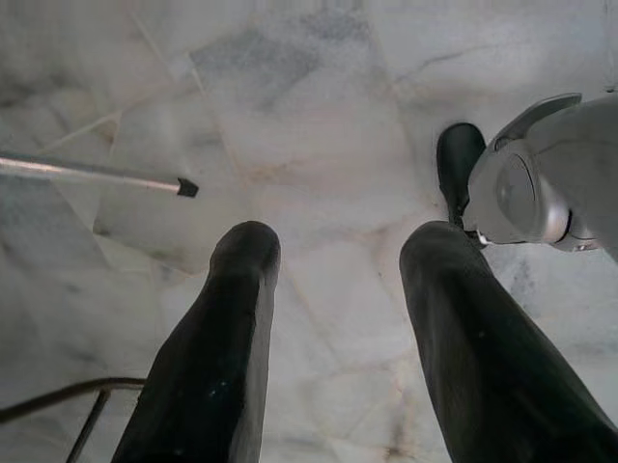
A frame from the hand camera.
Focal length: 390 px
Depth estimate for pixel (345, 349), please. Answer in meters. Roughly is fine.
Approx. 0.68 m
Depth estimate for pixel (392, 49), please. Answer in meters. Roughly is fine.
Approx. 0.52 m
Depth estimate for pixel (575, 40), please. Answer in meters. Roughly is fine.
Approx. 0.48 m
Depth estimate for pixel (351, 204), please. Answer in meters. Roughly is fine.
Approx. 0.59 m
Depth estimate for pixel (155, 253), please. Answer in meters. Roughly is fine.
Approx. 0.69 m
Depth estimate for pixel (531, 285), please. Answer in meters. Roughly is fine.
Approx. 0.58 m
